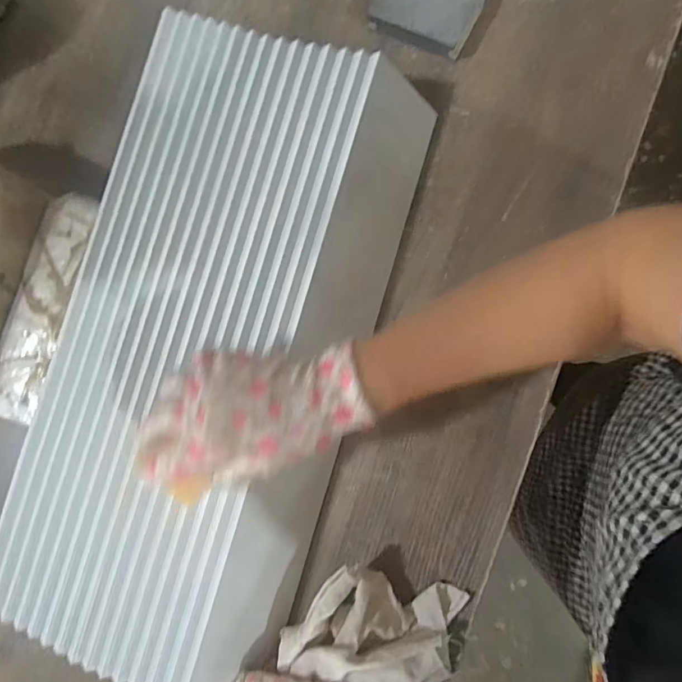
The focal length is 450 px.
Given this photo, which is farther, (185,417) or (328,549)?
(328,549)

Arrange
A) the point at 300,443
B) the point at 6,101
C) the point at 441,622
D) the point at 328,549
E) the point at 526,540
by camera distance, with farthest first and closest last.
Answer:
the point at 526,540 > the point at 6,101 > the point at 328,549 > the point at 441,622 > the point at 300,443

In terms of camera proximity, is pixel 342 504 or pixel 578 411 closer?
pixel 342 504

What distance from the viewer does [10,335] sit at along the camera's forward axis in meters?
0.444

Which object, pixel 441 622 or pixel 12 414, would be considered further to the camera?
pixel 12 414

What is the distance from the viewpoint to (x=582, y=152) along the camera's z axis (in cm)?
41.5

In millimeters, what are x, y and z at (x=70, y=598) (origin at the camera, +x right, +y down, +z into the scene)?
(-228, 219, 391)

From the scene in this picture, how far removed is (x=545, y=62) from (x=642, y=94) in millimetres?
94

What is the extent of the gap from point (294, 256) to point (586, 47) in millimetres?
349

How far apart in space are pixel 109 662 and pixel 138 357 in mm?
253

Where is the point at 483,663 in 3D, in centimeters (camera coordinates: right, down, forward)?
(39.4, 89.0, 120.6)

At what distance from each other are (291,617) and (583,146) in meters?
0.519

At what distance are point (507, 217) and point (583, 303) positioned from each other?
0.189m

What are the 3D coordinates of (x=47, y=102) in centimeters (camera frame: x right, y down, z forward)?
(-33.3, -27.1, 53.8)

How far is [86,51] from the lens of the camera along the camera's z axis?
21.21 inches

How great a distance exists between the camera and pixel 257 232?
15.47 inches

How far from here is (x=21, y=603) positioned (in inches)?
15.67

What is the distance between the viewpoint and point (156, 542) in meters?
0.383

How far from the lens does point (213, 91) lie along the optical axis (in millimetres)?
412

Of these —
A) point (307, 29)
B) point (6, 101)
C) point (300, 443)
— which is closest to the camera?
point (300, 443)

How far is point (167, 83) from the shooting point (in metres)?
0.419

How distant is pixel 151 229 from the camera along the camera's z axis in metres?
0.408

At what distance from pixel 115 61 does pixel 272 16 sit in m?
0.187
